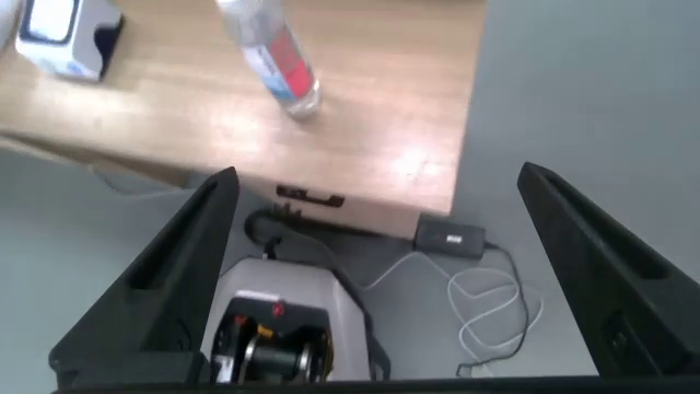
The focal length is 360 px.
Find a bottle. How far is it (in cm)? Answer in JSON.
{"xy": [254, 16], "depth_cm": 30.1}
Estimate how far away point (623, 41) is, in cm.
121.3
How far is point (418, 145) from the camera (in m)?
0.439
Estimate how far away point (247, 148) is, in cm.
46.8
